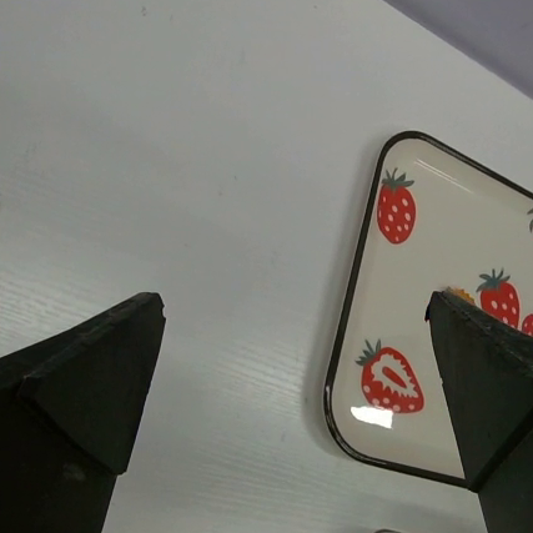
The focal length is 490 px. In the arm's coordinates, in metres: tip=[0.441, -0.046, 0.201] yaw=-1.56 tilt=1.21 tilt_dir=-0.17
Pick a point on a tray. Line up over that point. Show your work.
Tray: pixel (498, 216)
Where the gripper would land: (180, 347)
Gap right in the picture ≈ 0.276 m
Gap up in the picture ≈ 0.126 m
Picture right, in the arm's axes = (cos(yaw), sin(yaw)) = (cos(-1.56), sin(-1.56)) = (0.011, -1.000)
Picture up, in the arm's axes = (-sin(yaw), cos(yaw)) = (1.000, 0.011)
Move = gap right * picture right + gap up * picture up = 0.276 * (0.011, -1.000) + 0.126 * (1.000, 0.011) = (0.129, -0.275) m
Target = tip + move = (0.441, -0.046) + (0.129, -0.275) = (0.570, -0.321) m
Distance to move = sqrt(0.129^2 + (-0.275)^2) = 0.304 m
Lined up to begin with (within 0.02 m)? 0.304 >= 0.02, so no
